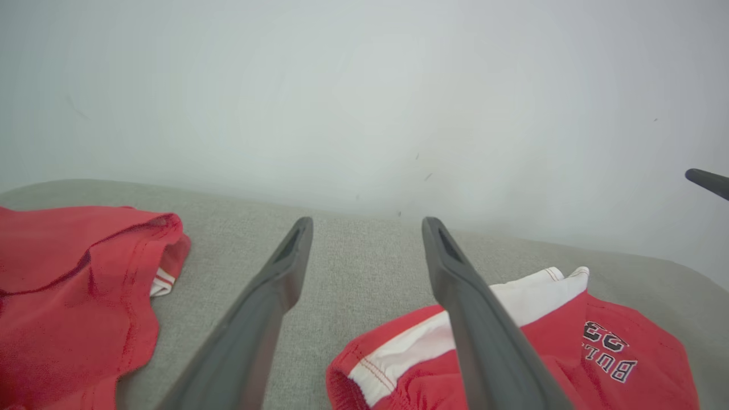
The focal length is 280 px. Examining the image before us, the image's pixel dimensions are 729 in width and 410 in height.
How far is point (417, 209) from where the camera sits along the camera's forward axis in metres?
0.535

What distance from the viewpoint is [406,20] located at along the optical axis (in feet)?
1.198

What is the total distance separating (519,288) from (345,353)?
7.28 inches

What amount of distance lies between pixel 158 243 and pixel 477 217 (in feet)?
1.703

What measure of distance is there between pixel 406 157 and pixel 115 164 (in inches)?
19.05

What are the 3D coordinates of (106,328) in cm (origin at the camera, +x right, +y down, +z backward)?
(-14.9, 7.7, -15.6)

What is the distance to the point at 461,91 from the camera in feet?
1.374

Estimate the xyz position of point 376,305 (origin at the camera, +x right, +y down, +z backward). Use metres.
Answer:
(0.012, 0.091, -0.234)

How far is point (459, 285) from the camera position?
0.251 feet

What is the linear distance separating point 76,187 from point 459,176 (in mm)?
537

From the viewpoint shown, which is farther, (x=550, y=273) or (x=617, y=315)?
(x=550, y=273)

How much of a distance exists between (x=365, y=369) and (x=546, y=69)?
47.3 cm

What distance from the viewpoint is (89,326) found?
0.150 meters

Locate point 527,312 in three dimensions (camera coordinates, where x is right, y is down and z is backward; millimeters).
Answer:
(141, 98, -232)

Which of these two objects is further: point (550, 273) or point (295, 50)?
point (295, 50)

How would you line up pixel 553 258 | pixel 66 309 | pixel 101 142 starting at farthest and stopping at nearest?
pixel 101 142 → pixel 553 258 → pixel 66 309

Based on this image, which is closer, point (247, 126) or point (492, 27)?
point (492, 27)

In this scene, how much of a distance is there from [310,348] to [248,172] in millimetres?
352

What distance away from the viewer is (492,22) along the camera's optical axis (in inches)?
14.58

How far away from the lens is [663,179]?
1.722ft

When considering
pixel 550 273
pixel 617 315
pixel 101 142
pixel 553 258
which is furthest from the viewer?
pixel 101 142

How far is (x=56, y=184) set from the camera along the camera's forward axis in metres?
0.304

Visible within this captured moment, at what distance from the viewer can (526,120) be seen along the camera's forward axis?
448 mm
